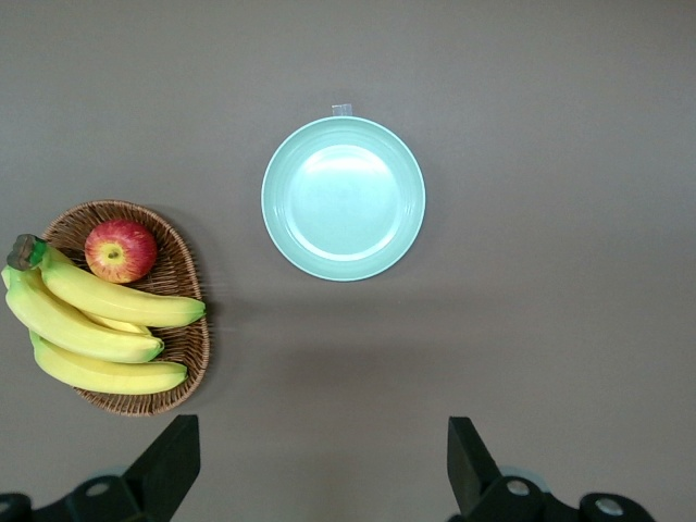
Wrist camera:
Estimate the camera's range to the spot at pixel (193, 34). Looks like 50.6 centimeters.
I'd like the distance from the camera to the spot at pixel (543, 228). I'd say 53.2 centimeters.
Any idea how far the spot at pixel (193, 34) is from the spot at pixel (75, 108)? I get 17.4 centimeters.
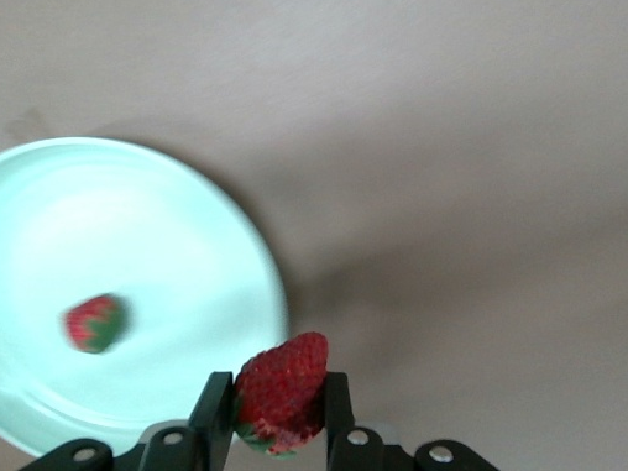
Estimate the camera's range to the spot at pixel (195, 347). Looks like 27.7 centimeters.
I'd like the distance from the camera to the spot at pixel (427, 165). I'd say 25.1 centimeters.
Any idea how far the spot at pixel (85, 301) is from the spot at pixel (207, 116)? I get 12.4 centimeters.
